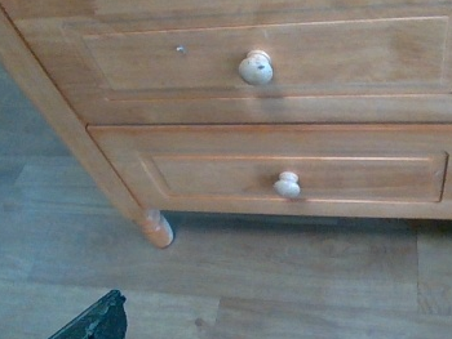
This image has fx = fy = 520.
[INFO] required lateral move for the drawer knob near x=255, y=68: left
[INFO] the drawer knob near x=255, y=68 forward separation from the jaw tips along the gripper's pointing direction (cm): 28.3
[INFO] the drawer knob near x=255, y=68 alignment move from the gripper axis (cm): left 3.0 and down 4.0
